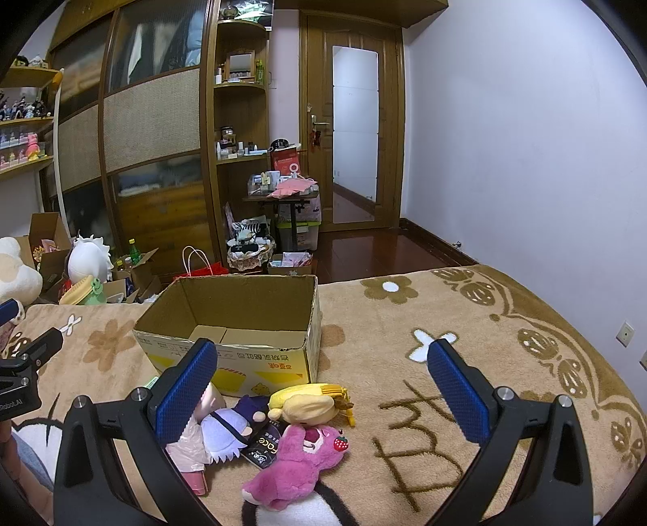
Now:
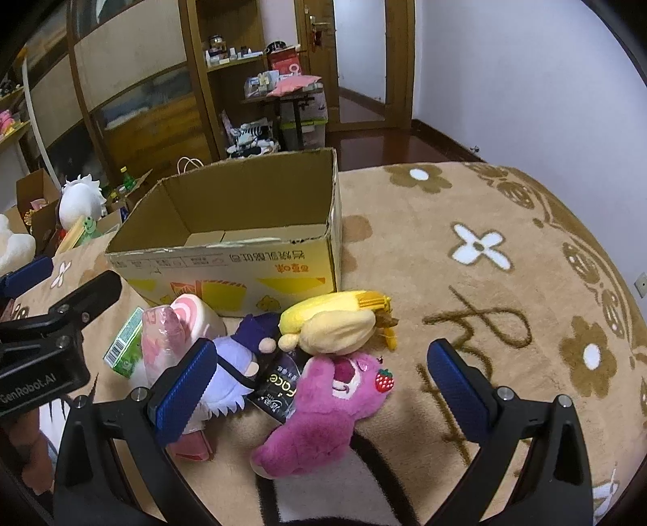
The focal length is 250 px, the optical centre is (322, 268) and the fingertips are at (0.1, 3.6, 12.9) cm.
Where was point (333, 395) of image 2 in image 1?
[303, 449]
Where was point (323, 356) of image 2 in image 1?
[297, 424]
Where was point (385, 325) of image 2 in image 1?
[344, 407]
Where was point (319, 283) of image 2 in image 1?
[298, 377]
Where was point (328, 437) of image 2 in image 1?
[298, 476]
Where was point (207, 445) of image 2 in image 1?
[205, 483]
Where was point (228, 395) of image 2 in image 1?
[228, 447]
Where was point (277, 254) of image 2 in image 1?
[270, 356]
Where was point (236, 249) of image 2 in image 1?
[242, 350]
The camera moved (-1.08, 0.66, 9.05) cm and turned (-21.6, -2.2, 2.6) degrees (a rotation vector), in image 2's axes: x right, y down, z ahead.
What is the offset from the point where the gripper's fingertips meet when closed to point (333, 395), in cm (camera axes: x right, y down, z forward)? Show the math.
Same point in image 1: (303, 449)
Lens distortion: too large to triangulate
Estimated depth ≈ 14.8 cm
Right of the camera ≈ 0.7 cm
Down from the camera ≈ 8.2 cm
From the fingertips = (right, down, depth) - fingertips = (0.7, 8.2, 14.8) - (0.1, 3.6, 12.9) = (0.6, 4.6, 1.9) cm
Between the fingers? no
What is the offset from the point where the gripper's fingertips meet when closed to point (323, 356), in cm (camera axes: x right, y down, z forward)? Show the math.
Same point in image 1: (297, 424)
Lens distortion: too large to triangulate
Estimated depth ≈ 15.5 cm
Right of the camera ≈ 0.0 cm
Down from the camera ≈ 5.7 cm
From the fingertips = (right, down, depth) - fingertips = (0.0, 5.7, 15.5) - (0.1, 3.6, 12.9) = (-0.1, 2.1, 2.6) cm
Between the fingers? no
